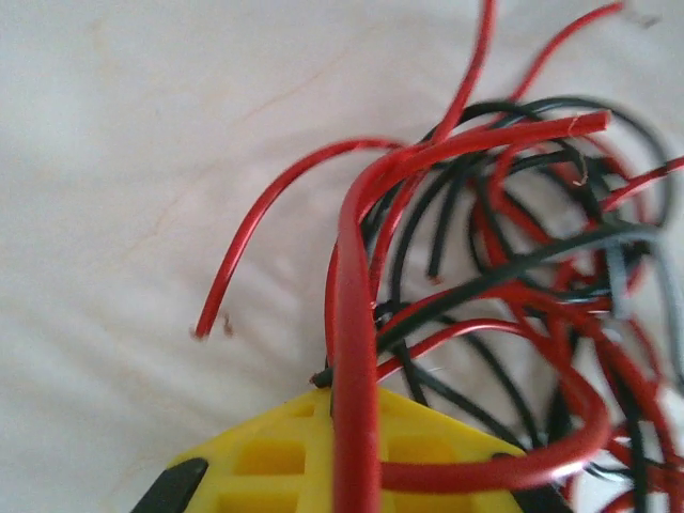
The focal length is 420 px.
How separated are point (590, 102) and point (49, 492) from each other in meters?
0.19

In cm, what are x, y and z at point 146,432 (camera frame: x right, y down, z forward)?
(-4.7, 4.2, 9.9)

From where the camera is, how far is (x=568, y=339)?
117 millimetres

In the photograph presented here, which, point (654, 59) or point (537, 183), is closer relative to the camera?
point (537, 183)

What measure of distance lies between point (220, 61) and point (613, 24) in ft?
0.46

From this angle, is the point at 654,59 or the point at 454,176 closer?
the point at 454,176

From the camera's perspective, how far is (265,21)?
12.0 cm

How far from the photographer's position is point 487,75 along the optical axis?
0.14m

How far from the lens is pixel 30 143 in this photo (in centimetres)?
10.1

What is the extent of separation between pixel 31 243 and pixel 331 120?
82 millimetres

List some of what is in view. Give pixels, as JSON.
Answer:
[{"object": "red cable", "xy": [353, 321]}]

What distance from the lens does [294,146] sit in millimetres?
117

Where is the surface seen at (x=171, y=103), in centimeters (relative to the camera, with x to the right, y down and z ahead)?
(-4.5, -4.1, 11.1)

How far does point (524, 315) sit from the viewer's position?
0.374 feet

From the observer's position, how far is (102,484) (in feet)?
0.31

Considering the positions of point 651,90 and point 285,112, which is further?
point 651,90

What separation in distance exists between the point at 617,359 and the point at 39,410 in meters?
0.14

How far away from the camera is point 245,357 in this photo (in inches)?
4.21
